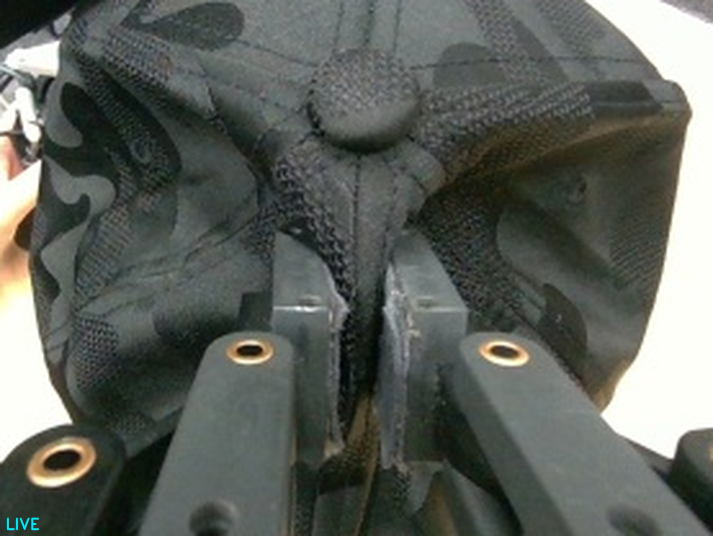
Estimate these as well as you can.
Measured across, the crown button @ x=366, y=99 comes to 1.8 cm.
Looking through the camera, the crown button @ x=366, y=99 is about 9.6 cm away.
